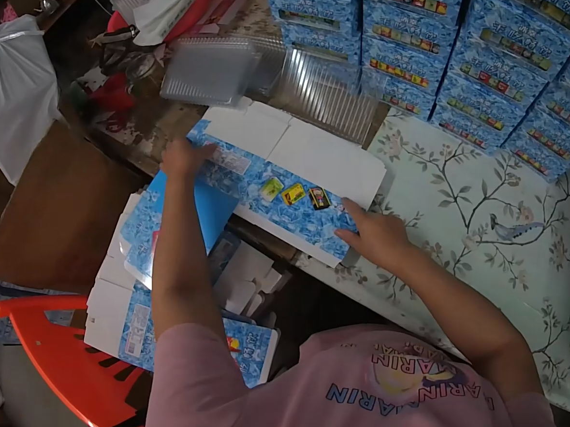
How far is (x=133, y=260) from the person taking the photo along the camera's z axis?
514 mm

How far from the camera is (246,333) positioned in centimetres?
57.1

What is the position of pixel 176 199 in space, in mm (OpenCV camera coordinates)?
(-163, -22, 427)

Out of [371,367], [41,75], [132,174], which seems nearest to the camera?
[371,367]

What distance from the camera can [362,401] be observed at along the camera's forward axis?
0.221m

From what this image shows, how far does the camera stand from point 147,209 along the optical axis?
0.544 m

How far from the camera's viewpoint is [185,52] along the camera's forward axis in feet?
1.968

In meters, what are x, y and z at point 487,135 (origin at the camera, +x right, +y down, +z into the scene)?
(0.399, -0.153, 0.471)

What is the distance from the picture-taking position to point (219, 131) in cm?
57.1

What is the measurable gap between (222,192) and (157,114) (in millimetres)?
324

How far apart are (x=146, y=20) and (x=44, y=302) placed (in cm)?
80.6

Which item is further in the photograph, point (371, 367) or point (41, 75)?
point (41, 75)

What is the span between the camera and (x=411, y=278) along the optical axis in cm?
37.3

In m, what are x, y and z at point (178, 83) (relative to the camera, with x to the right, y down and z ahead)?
(-0.246, -0.305, 0.617)

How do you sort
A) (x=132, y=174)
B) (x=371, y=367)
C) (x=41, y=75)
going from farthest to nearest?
(x=132, y=174), (x=41, y=75), (x=371, y=367)

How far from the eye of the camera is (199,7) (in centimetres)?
71.7

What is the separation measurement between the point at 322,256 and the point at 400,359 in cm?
23.2

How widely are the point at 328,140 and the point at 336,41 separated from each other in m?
0.194

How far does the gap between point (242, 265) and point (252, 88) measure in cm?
39.4

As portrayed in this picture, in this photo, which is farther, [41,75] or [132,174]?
[132,174]

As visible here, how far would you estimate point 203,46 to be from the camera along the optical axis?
1.942 ft

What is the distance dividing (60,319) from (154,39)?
135.5cm

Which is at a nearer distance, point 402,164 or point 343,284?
point 343,284
